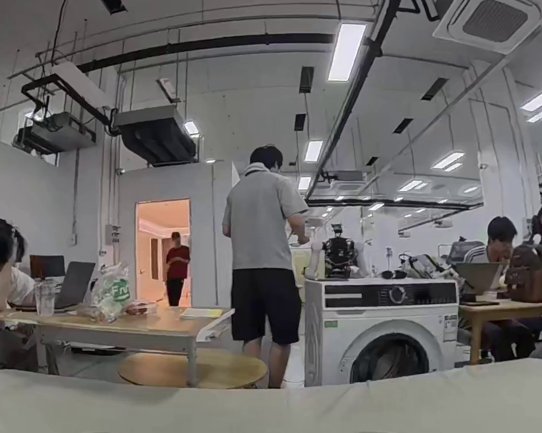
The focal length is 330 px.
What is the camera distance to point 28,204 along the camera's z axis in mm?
4491

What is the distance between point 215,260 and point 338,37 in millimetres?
4324

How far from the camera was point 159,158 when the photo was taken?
239.79 inches

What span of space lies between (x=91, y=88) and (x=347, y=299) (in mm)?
4315

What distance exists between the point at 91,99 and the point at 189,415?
4.799 m

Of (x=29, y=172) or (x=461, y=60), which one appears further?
(x=461, y=60)

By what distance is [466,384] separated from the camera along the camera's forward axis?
2.449 feet

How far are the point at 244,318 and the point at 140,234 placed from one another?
492.7 centimetres

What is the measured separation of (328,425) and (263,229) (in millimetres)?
1414

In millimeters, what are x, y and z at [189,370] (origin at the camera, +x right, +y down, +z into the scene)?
(-297, 568, 1095)

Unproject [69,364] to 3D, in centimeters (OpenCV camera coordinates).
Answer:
(-205.0, 143.5, 267.1)

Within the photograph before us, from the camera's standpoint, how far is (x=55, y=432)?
17.65 inches

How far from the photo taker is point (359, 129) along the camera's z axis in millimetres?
8560

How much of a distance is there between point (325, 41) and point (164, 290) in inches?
205.21

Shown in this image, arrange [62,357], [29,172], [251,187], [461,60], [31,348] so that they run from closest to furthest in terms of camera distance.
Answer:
1. [31,348]
2. [251,187]
3. [62,357]
4. [29,172]
5. [461,60]

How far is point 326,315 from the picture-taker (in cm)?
118.4

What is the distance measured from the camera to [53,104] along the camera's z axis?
475.1cm

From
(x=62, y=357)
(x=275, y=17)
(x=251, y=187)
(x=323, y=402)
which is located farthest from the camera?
(x=275, y=17)

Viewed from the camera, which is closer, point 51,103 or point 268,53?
point 51,103

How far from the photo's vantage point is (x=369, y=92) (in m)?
7.524

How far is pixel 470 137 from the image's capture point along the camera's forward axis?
258.81 inches

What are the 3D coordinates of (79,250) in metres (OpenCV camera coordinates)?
(-3.505, 0.500, 5.355)

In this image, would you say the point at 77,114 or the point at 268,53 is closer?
the point at 77,114
